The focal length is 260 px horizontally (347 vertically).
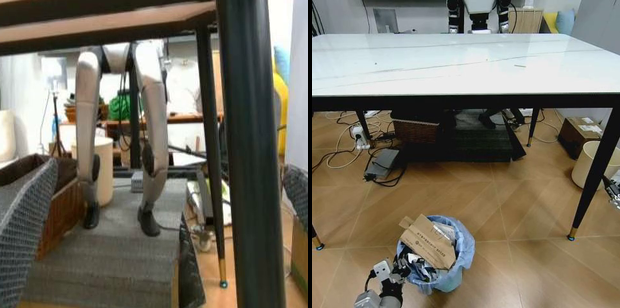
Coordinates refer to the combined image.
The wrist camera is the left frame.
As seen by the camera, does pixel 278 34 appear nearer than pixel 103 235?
No

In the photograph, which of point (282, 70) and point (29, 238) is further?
point (282, 70)

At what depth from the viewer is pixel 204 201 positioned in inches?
55.79

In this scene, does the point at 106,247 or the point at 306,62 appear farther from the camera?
the point at 306,62

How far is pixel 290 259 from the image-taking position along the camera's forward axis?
1.161 m

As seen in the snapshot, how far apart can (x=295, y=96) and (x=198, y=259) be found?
0.909 meters

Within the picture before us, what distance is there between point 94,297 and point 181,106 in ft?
5.638

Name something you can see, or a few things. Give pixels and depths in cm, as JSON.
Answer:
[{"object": "table leg", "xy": [251, 154], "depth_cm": 25.6}]

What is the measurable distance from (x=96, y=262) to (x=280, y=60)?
5.812ft

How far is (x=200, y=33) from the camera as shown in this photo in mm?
872

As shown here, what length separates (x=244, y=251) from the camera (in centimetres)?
25.8

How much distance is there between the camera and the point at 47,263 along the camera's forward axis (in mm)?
992

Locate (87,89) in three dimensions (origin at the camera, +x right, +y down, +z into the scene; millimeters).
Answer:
(-256, -187, 997)

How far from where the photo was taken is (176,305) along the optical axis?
3.066 feet

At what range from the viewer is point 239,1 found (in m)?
0.249

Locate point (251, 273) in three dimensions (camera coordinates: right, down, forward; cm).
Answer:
(9.7, 9.0, 26.0)

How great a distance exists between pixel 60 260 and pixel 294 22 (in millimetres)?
1553

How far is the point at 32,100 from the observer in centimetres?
270.0
